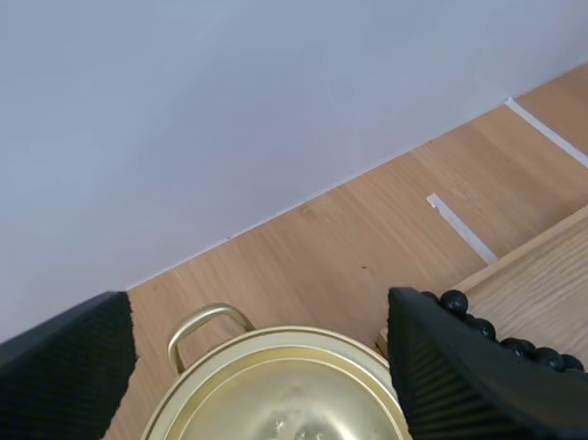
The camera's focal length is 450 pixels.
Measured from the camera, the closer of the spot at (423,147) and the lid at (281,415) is the lid at (281,415).
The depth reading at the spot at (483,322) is 32 centimeters.
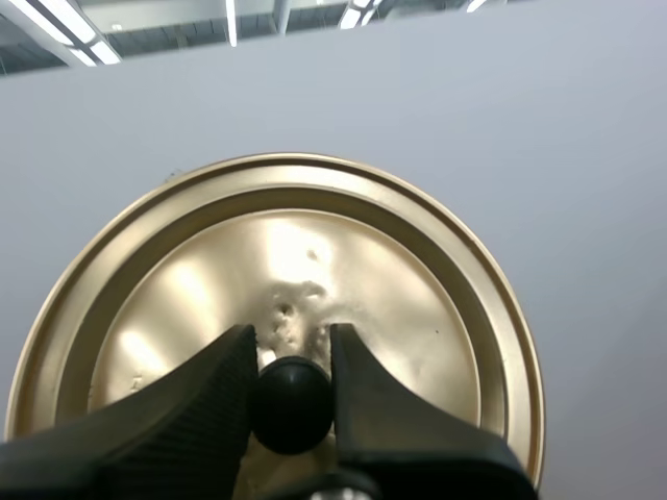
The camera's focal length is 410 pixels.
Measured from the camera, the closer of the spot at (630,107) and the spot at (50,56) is the spot at (630,107).
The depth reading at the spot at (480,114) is 40 centimeters.
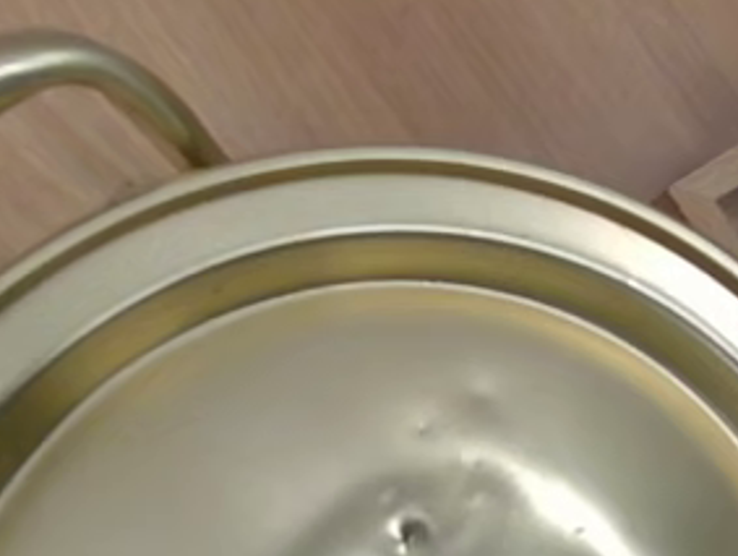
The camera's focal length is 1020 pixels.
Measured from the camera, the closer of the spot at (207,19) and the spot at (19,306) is the spot at (19,306).
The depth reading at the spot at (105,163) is 24 centimeters.
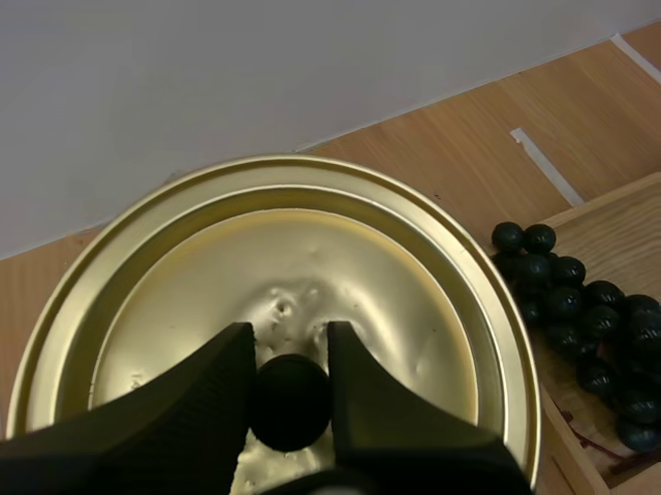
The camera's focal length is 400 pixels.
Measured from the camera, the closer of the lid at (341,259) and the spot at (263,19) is the lid at (341,259).
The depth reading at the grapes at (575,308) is 23 centimeters.
